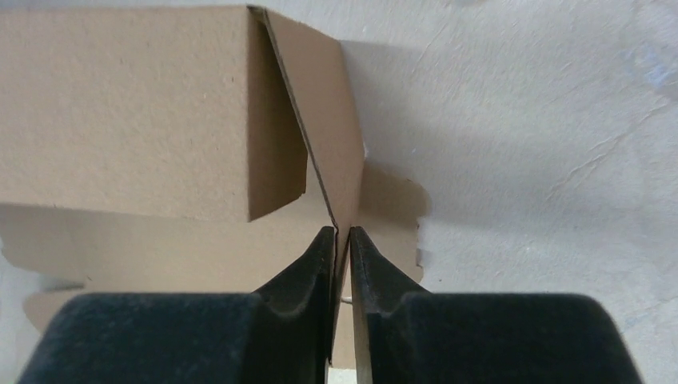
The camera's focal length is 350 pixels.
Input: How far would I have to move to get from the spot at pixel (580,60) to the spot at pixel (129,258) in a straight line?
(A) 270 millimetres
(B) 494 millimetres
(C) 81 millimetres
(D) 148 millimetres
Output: (A)
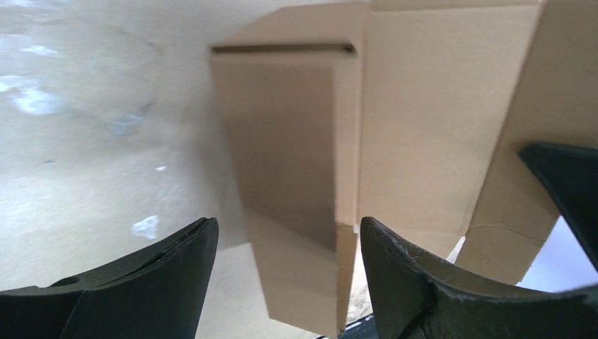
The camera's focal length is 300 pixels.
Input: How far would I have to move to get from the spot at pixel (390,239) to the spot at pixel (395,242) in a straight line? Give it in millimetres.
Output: 4 millimetres
